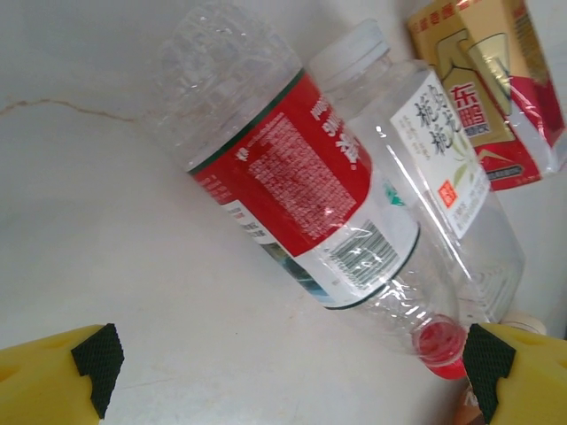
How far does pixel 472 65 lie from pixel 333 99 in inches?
3.95

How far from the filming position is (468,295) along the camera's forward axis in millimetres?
209

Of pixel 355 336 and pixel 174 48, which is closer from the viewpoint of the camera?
pixel 174 48

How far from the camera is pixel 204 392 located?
162mm

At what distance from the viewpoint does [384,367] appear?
22.7 centimetres

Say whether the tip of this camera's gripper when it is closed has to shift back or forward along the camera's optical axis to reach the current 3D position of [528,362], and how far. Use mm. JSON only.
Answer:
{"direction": "back", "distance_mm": 25}

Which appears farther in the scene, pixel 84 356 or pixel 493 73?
pixel 493 73

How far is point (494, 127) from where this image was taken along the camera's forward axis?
232 mm

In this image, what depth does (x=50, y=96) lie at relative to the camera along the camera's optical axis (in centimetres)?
13.3

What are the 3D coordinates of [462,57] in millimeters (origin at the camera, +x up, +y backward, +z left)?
(99, -221, -114)

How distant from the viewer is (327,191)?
133 mm

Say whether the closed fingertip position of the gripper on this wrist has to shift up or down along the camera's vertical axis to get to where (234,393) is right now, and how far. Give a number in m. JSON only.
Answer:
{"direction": "down", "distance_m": 0.054}

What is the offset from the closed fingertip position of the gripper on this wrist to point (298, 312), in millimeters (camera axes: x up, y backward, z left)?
(-21, -98, -6)

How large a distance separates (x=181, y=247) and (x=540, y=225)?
1.220 feet

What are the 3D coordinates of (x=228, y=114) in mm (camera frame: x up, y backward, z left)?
(33, -118, 19)

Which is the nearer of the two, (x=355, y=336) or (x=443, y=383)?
(x=355, y=336)

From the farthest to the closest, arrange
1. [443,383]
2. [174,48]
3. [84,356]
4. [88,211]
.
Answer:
[443,383], [88,211], [174,48], [84,356]

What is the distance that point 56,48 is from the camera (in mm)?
135

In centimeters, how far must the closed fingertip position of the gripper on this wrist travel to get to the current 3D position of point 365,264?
6.3

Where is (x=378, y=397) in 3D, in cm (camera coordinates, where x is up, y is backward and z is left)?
(-12.0, -22.3, -6.1)

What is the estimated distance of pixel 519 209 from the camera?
0.334 m

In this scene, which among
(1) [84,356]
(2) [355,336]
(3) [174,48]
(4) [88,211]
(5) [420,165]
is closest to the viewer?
(1) [84,356]

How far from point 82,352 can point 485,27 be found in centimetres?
25.6

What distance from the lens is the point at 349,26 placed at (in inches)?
8.67

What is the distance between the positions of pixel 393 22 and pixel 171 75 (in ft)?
0.635

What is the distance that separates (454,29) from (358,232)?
162mm
